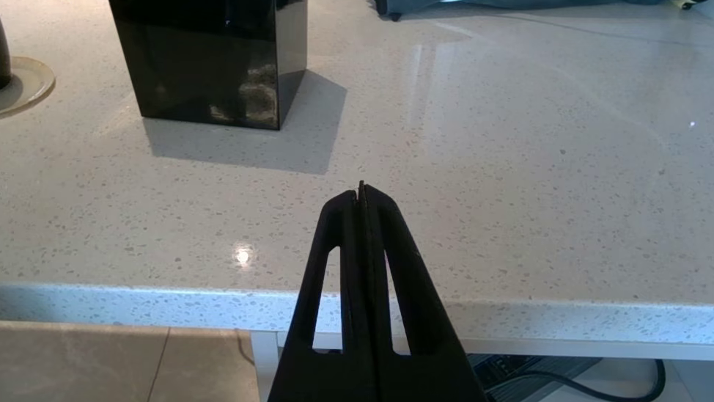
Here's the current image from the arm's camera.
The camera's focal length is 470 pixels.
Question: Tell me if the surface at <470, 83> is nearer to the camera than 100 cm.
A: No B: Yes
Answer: B

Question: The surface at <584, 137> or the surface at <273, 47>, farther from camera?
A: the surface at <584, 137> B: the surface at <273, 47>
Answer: A

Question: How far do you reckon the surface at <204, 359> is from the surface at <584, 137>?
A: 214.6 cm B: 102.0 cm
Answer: B

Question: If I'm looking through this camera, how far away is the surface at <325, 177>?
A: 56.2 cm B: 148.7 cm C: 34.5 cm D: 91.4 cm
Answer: C

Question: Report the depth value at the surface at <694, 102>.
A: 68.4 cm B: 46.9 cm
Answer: B

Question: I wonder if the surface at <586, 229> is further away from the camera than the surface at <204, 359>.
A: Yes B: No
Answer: B

